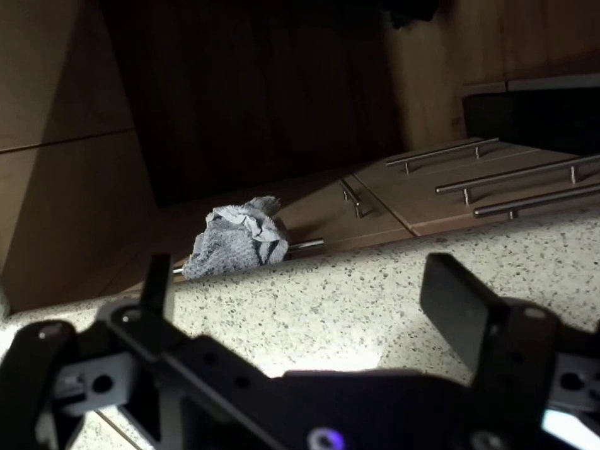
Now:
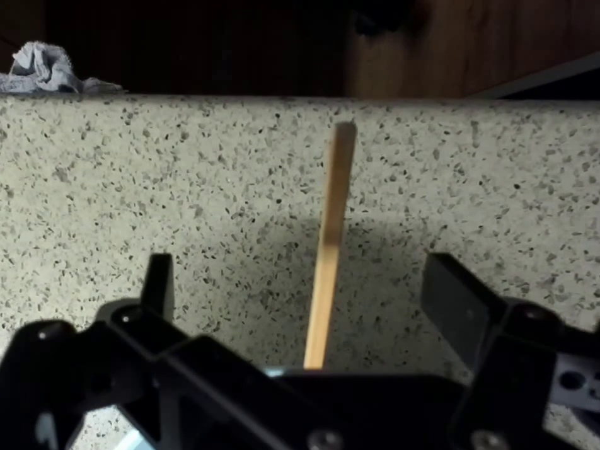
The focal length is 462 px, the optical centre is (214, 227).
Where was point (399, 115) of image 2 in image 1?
[514, 239]
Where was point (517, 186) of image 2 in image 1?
[594, 264]
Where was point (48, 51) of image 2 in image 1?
[254, 214]
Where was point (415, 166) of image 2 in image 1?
[529, 265]
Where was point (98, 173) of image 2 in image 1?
[336, 306]
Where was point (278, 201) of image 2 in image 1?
hidden
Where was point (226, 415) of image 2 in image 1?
on the gripper
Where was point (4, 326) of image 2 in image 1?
hidden
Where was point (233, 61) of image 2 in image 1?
[288, 81]
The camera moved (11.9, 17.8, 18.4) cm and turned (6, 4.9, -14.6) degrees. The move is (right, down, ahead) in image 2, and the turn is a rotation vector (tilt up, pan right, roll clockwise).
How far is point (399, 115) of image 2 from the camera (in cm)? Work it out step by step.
In image 1: (514, 239)
Lens distortion: small
Corrected for the turn = (514, 239) rotated by (-6, -4.9, 14.6) degrees = (447, 354)
Parallax in y = 354 - 115 = 239 px
Pixels from centre = 354 - 227 = 127 px
Depth = (focal length · move down - pixels from centre · move ahead) / parallax = (462 · 17.8 - 127 · 18.4) / 239 = (8223.6 - 2336.8) / 239 = 5886.8 / 239 = 24.6 cm
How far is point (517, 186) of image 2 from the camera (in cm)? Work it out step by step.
In image 1: (594, 264)
Lens distortion: small
Corrected for the turn = (594, 264) rotated by (-6, -4.9, 14.6) degrees = (514, 396)
Parallax in y = 396 - 186 = 210 px
Pixels from centre = 396 - 227 = 169 px
Depth = (focal length · move down - pixels from centre · move ahead) / parallax = (462 · 17.8 - 169 · 18.4) / 210 = (8223.6 - 3109.6) / 210 = 5114 / 210 = 24.4 cm
